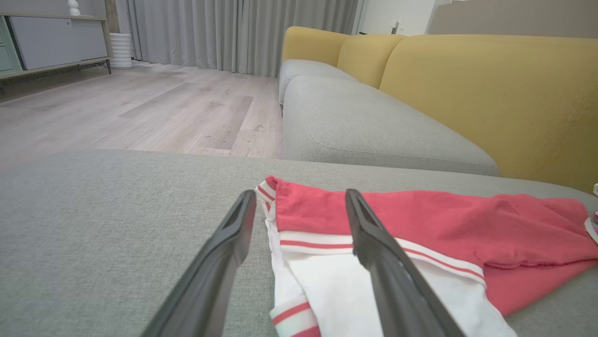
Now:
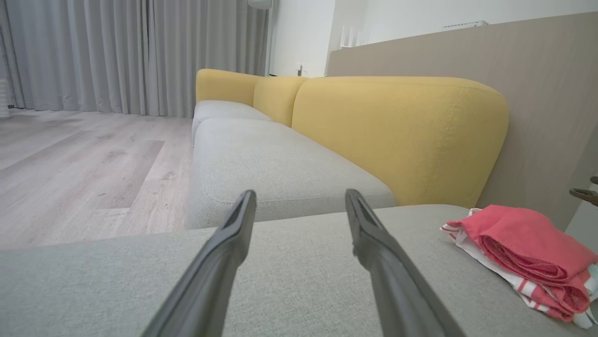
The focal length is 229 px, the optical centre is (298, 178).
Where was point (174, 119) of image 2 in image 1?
[260, 78]
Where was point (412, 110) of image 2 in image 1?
[543, 75]
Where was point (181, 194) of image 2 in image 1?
[269, 145]
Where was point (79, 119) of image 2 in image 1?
[184, 72]
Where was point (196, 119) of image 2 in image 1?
[285, 77]
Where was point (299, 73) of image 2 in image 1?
[393, 31]
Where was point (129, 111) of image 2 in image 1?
[222, 68]
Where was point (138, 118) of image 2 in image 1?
[230, 74]
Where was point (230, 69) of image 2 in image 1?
[317, 27]
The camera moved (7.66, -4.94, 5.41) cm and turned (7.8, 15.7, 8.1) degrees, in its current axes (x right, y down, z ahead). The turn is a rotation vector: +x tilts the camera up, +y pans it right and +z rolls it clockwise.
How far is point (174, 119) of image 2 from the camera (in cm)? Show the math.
In image 1: (260, 78)
Lens distortion: small
Without the rotation = (260, 78) rotated by (-7.8, -15.7, -8.1) degrees = (182, 117)
Parallax in x = 182 − 174 = 8 px, too small to triangulate
Depth ≈ 295.6 cm
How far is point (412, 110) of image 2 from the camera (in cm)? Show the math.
In image 1: (543, 75)
Lens distortion: too large to triangulate
Depth ≈ 68.4 cm
